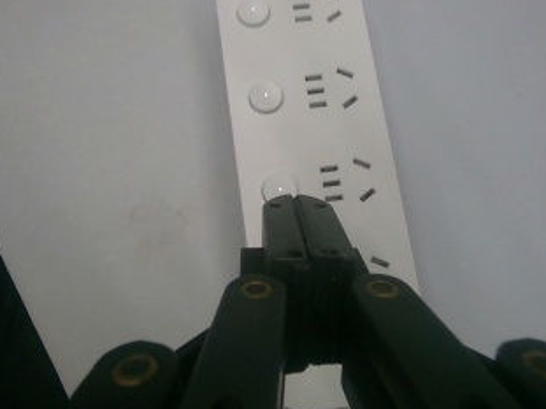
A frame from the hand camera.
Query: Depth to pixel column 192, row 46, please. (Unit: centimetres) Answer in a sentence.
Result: The range from the camera to pixel column 192, row 46 is 20.4 cm.
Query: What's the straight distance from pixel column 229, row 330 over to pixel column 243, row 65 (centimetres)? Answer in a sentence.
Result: The actual distance between pixel column 229, row 330 and pixel column 243, row 65 is close to 13.7 cm.
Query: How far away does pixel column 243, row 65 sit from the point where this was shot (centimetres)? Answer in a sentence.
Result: Along the camera's viewing axis, pixel column 243, row 65 is 17.0 cm out.
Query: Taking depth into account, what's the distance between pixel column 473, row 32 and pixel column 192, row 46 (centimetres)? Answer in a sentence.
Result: Going straight from pixel column 473, row 32 to pixel column 192, row 46 covers 15.6 cm.
